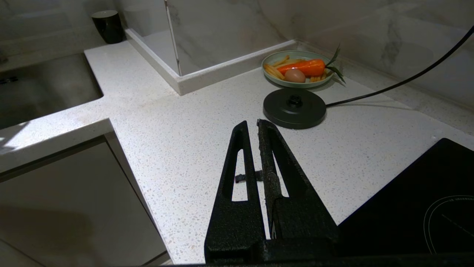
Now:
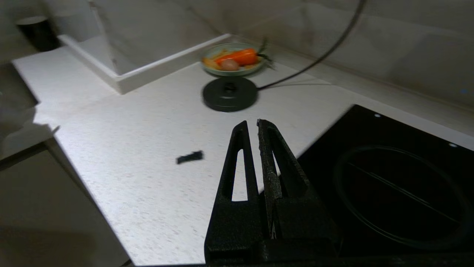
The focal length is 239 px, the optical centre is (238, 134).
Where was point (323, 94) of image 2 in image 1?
[404, 121]
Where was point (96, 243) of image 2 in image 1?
[135, 234]
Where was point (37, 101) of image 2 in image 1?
[102, 94]
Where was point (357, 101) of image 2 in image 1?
[447, 134]
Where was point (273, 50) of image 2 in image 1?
[343, 63]
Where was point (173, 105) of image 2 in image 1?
[231, 113]
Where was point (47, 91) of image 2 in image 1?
[111, 85]
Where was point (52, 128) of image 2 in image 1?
[113, 123]
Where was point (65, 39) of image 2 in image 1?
[131, 33]
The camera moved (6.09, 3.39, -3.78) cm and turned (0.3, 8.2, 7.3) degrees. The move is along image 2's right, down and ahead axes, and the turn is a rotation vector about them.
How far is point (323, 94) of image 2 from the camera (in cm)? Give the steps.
Same point in image 1: (404, 121)
Lens distortion: small
Without the rotation = (404, 121) rotated by (-0.3, -8.2, -7.3) degrees = (355, 106)
Disparity in x = 355 − 323 = 32 px
Pixels from centre = 355 − 238 = 117 px
Depth = (focal length × move right − pixels from centre × move ahead) / disparity = (239 × 6.09 − 117 × (-3.78)) / 32 = (1455.51 − (-442.26)) / 32 = 1897.77 / 32 = 59.3 cm
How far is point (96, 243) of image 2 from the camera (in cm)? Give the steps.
Same point in image 1: (135, 234)
Lens distortion: small
Without the rotation = (135, 234) rotated by (-0.3, -8.2, -7.3) degrees = (106, 258)
Disparity in y = 258 − 243 = 15 px
Pixels from centre = 258 − 134 = 124 px
Depth = (focal length × move down − pixels from centre × move ahead) / disparity = (239 × 3.39 − 124 × (-3.78)) / 15 = (810.21 − (-468.72)) / 15 = 1278.93 / 15 = 85.3 cm
